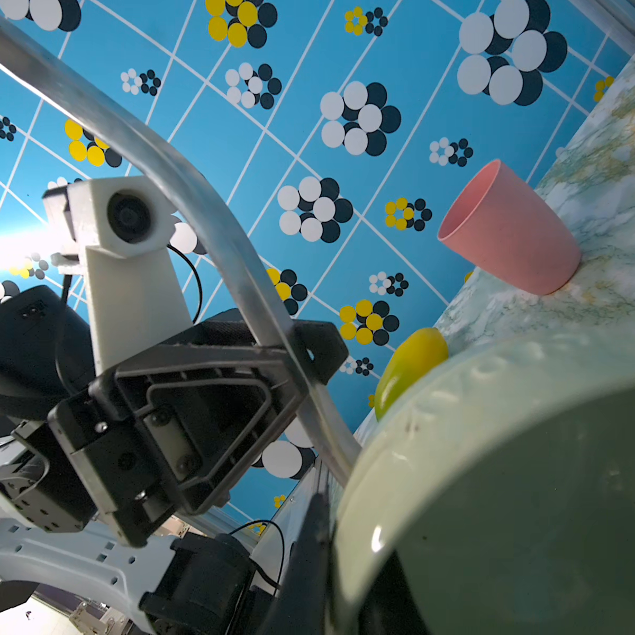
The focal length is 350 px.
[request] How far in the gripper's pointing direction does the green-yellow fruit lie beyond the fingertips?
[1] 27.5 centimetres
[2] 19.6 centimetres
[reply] 1
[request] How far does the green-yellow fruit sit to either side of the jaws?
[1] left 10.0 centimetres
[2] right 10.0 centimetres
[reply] 2
